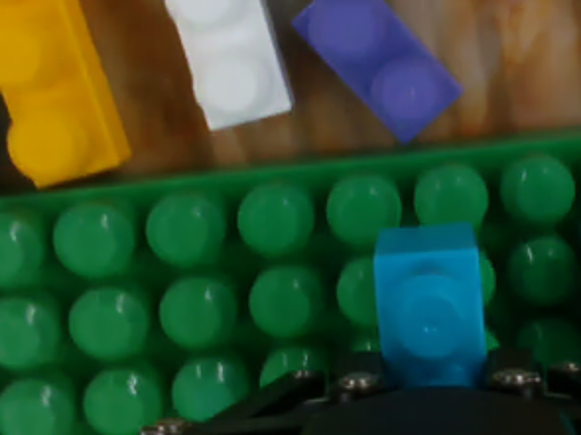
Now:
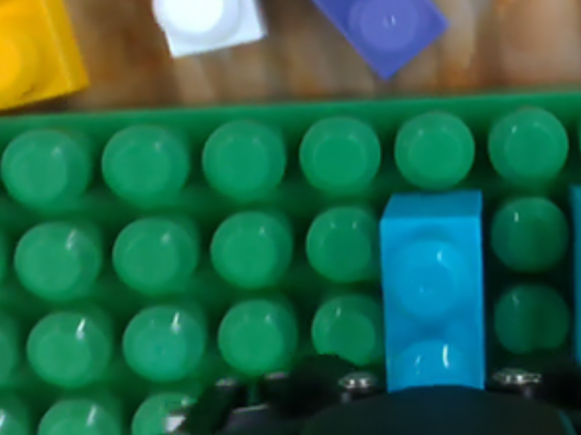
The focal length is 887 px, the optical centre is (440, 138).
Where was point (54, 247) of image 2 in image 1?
[105, 310]
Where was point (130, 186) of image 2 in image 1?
[173, 249]
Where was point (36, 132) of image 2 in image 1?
[85, 205]
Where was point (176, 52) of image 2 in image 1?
[213, 125]
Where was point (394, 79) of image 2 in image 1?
[413, 141]
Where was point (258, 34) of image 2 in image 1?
[288, 105]
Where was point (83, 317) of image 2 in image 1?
[134, 373]
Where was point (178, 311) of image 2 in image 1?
[221, 362]
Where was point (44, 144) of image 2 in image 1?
[92, 216]
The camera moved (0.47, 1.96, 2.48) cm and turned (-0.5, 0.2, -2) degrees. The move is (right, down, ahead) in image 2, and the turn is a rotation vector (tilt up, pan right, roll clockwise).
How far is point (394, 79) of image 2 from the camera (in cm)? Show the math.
In image 1: (413, 141)
Lens distortion: small
Without the rotation = (413, 141) rotated by (0.5, -0.2, 2) degrees = (410, 132)
Disparity in y = 132 - 79 = 53 px
Pixels from centre = 132 - 138 = -6 px
Depth = (focal length * move down - pixels from centre * move ahead) / disparity = (887 * 1.96 - (-6) * 2.48) / 53 = (1738.52 - (-14.88)) / 53 = 1753.4 / 53 = 33.1 cm
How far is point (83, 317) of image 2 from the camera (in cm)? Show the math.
In image 1: (134, 373)
Lens distortion: small
Without the rotation = (134, 373) rotated by (0.5, -0.2, 2) degrees = (123, 354)
Disparity in x = 123 - 83 = 40 px
Pixels from centre = 123 - 440 = -317 px
Depth = (focal length * move right - pixels from centre * move ahead) / disparity = (887 * 0.47 - (-317) * 2.48) / 40 = (416.89 - (-786.16)) / 40 = 1203.05 / 40 = 30.1 cm
